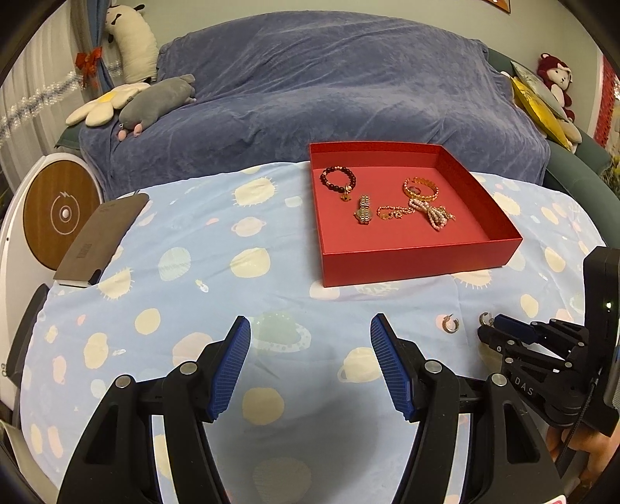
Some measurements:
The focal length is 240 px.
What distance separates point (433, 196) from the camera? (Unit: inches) 12.3 inches
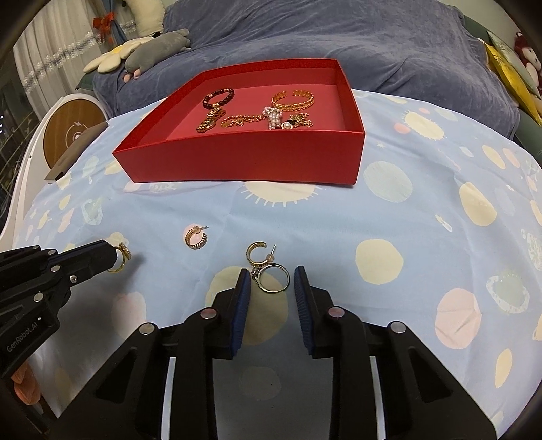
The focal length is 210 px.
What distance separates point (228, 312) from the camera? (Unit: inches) 3.2 inches
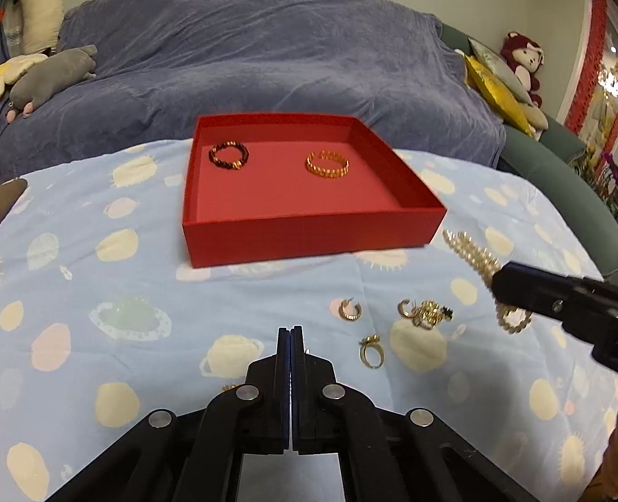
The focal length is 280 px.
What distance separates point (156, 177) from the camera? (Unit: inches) 11.9 inches
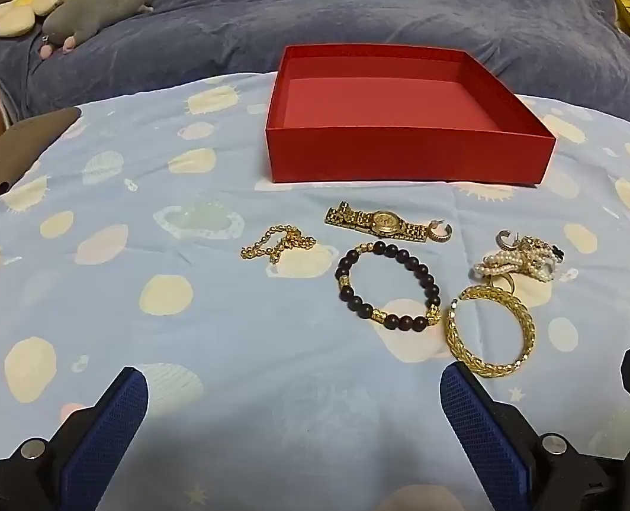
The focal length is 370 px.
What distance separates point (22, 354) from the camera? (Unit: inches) 7.0 inches
